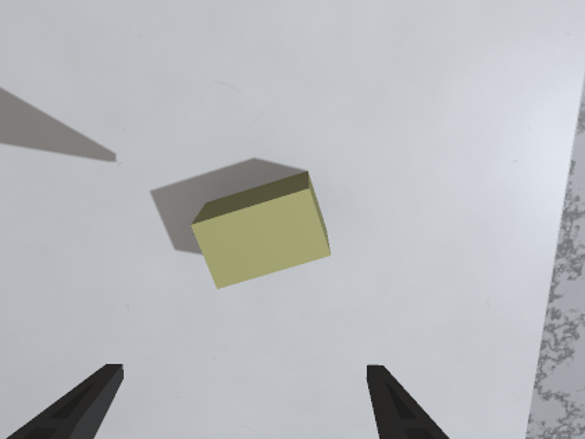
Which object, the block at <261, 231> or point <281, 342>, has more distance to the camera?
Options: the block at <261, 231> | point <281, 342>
point <281, 342>
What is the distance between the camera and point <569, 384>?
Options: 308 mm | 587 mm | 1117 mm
1117 mm
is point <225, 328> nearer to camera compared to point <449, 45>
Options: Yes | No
No
